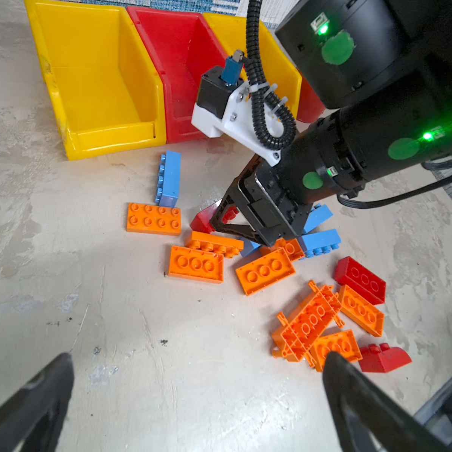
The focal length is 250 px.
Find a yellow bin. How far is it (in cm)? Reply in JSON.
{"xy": [102, 80], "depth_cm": 37.7}
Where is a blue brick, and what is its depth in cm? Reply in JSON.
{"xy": [170, 167], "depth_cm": 31.4}
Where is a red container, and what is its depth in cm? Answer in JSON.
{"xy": [185, 49], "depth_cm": 42.7}
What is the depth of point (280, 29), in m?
0.148
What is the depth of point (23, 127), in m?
0.311
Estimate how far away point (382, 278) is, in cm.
38.8
